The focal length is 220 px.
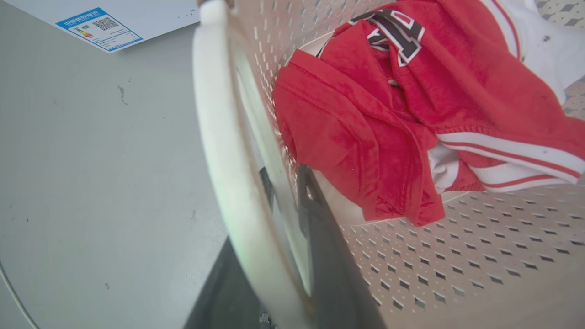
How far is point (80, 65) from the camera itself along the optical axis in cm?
47.5

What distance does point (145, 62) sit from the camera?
0.474 metres

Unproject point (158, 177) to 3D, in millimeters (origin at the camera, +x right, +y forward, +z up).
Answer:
(-287, 474, -42)

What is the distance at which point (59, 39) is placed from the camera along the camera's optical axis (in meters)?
0.471

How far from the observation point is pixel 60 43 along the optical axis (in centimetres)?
47.1

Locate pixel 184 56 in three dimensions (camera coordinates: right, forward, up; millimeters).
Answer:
(-230, 473, 214)

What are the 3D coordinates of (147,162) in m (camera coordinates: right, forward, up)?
(-0.311, 0.476, -0.011)

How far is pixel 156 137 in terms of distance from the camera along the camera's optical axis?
0.473 meters

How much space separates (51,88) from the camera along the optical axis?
0.477 meters

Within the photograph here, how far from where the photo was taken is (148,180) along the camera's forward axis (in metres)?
0.474

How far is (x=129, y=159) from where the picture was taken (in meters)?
0.478

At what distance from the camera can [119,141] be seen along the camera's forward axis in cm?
47.7
